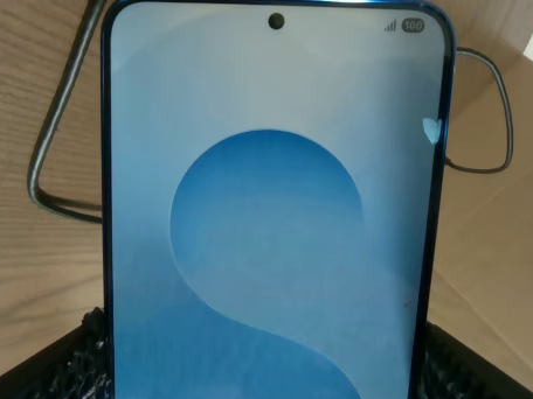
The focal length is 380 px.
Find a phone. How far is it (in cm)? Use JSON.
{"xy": [276, 99], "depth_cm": 8.2}
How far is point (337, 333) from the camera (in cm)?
8.8
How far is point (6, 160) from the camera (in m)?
0.163
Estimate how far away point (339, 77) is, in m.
0.081
